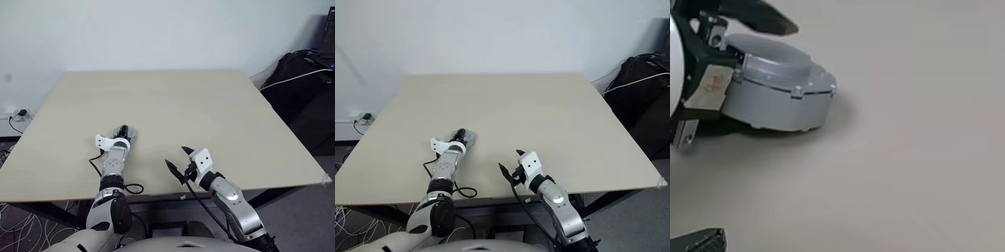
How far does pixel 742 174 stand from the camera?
25.9 centimetres

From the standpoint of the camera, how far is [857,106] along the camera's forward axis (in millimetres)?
315

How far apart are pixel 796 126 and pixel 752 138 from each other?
0.030 metres

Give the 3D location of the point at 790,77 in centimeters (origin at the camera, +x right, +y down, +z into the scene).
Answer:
(-2.6, -2.6, 26.6)

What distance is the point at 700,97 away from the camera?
0.804 ft

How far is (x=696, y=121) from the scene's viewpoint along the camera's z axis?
0.257 meters

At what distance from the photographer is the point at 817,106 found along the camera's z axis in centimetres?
28.1

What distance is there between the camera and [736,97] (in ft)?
0.867

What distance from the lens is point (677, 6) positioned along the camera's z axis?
251 mm

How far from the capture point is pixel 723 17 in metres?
0.264

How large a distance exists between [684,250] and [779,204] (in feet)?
0.509

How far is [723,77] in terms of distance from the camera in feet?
0.810

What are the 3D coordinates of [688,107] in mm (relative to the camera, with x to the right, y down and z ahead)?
(-76, -9, 243)

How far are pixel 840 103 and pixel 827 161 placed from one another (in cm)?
6.5

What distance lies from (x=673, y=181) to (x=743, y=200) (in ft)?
0.145

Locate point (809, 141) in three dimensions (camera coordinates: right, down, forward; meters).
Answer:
(-0.017, 0.010, 0.282)
